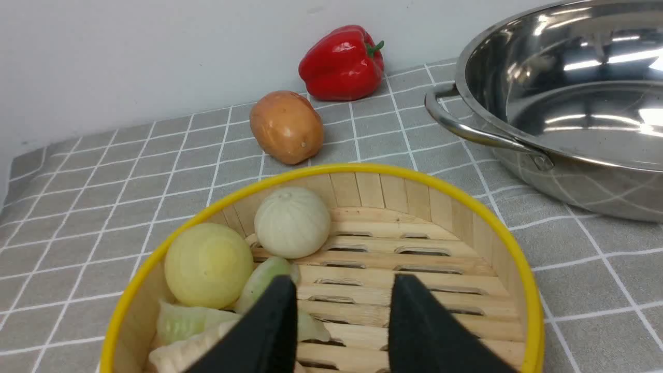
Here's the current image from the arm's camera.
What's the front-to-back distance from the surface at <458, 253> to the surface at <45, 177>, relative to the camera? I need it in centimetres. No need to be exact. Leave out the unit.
22
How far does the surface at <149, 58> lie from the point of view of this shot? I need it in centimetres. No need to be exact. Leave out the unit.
54
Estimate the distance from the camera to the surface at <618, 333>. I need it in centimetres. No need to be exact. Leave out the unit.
25
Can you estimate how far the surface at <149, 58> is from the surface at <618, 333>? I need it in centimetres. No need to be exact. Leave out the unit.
52
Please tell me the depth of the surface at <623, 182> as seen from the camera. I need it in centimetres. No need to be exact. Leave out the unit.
27
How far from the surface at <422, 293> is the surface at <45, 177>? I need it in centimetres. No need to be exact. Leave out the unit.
53
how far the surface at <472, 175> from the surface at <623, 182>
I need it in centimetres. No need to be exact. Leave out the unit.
12
